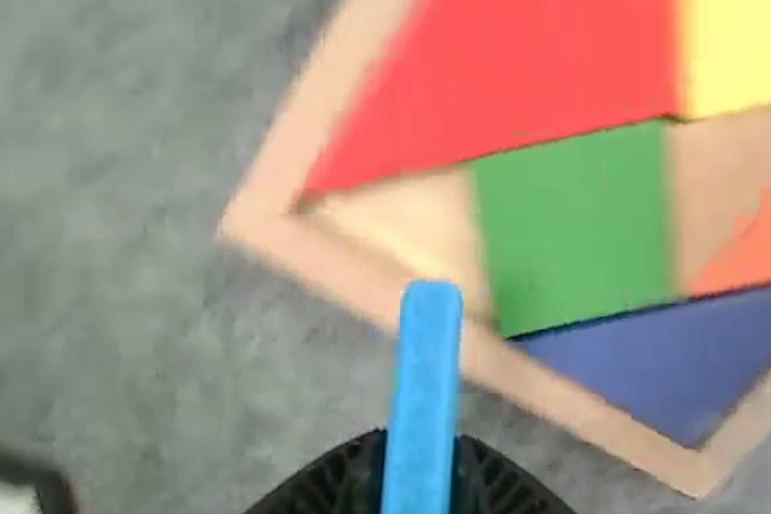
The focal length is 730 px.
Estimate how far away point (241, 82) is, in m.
0.135
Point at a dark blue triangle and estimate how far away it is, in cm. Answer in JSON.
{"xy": [673, 365], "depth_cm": 16.0}
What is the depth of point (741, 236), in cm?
14.7
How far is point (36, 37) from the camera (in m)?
0.130
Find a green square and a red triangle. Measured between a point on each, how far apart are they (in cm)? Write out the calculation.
Green square: pixel (574, 228), depth: about 14.1 cm
Red triangle: pixel (518, 52), depth: about 12.6 cm
Offset across the image: about 3.1 cm
Depth offset = 14.1 - 12.6 = 1.5 cm
Total distance = sqrt(offset across the image^2 + depth offset^2) = sqrt(3.1^2 + 1.5^2) = 3.4 cm
